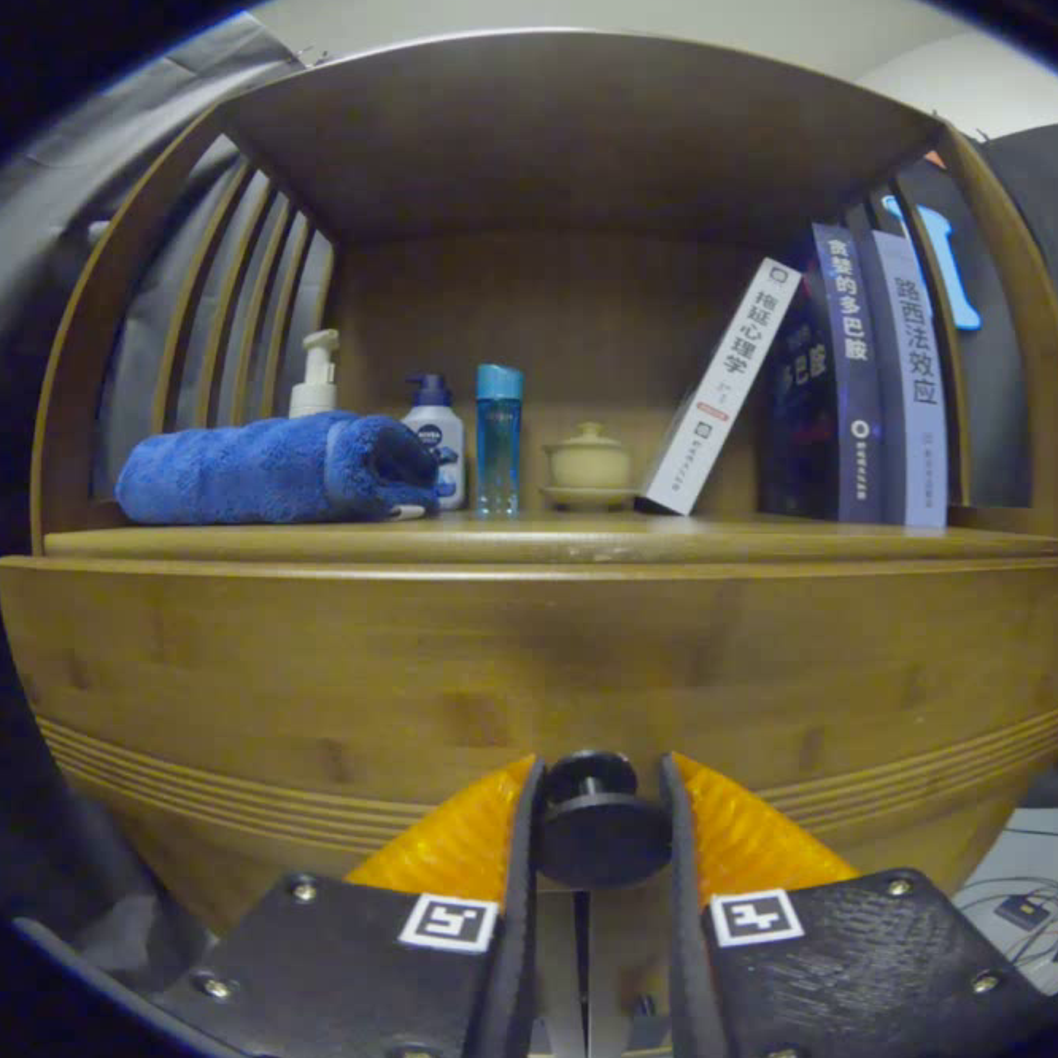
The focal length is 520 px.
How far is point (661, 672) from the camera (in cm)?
16.4
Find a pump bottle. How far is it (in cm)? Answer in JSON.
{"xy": [315, 375], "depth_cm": 37.2}
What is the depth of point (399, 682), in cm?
15.3
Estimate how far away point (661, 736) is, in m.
0.166
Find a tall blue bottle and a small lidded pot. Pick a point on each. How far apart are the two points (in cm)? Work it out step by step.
Tall blue bottle: at (498, 436), depth ≈ 42.2 cm
Small lidded pot: at (588, 459), depth ≈ 40.4 cm
Difference across the image ≈ 8.3 cm
Depth difference = 42.2 - 40.4 = 1.8 cm
Total distance = √(difference across the image² + depth difference²) = √(8.3² + 1.8²) = 8.5 cm
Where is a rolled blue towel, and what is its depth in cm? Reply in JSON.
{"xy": [270, 471], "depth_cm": 20.2}
